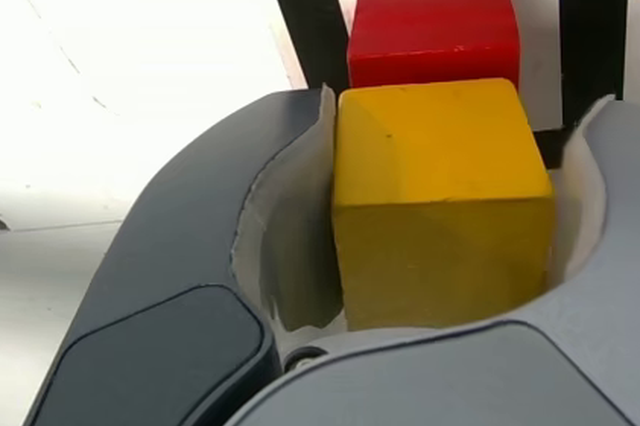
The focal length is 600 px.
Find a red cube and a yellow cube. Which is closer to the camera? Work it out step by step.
Red cube: pixel (432, 28), depth ~ 14.4 cm
Yellow cube: pixel (443, 190), depth ~ 10.7 cm
Compare the depths: 10.7 < 14.4
Closer: yellow cube
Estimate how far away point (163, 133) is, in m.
0.219
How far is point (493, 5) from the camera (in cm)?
14.7
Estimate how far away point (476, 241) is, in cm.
10.9
